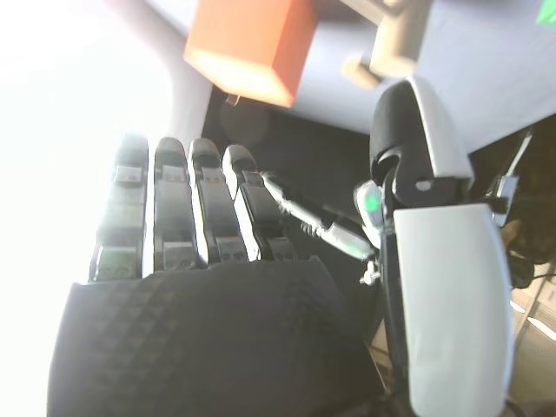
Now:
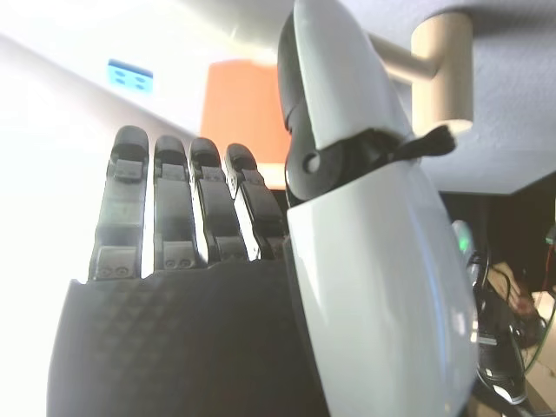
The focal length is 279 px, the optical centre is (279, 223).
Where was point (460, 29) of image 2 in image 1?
out of view
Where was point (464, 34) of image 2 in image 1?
out of view
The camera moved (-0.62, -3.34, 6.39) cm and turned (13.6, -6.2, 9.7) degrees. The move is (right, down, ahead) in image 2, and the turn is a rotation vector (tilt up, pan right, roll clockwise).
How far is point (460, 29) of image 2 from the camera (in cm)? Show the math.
In image 1: out of view, so can't triangulate
Estimated depth ~ 17.0 cm
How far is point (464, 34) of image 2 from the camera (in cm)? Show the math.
In image 1: out of view, so can't triangulate
Estimated depth ~ 17.1 cm
